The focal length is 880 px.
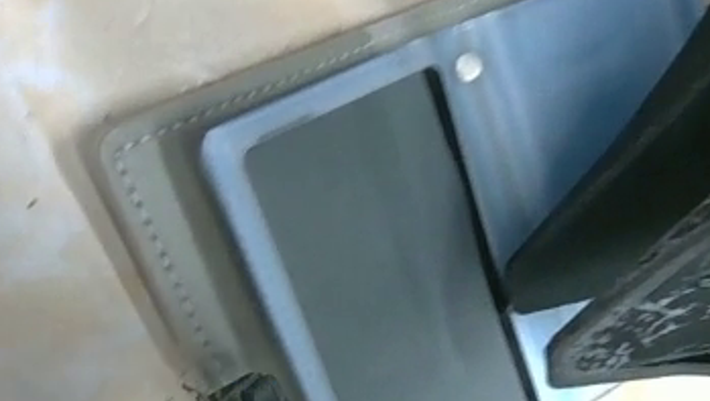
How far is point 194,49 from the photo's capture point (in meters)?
0.167

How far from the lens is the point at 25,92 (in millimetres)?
154

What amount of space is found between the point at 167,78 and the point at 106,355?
0.160ft

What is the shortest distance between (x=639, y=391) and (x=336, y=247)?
10.5 cm

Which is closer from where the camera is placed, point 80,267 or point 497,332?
point 80,267

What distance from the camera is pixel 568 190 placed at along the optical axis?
203 millimetres

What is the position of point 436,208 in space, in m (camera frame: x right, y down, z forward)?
(0.017, 0.002, 0.185)

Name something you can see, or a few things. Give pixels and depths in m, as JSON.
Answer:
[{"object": "dark grey credit card", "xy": [381, 294], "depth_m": 0.178}]

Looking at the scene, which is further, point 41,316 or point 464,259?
point 464,259

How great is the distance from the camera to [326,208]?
17.2 centimetres

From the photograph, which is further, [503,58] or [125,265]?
[503,58]

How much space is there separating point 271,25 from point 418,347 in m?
0.069

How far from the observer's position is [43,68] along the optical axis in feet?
0.508

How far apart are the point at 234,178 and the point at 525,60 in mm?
72

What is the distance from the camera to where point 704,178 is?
185 mm

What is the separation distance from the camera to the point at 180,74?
16.6 centimetres

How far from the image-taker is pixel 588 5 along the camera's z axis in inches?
8.04

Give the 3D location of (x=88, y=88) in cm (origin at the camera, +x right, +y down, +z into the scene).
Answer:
(-4.2, -1.8, 15.8)
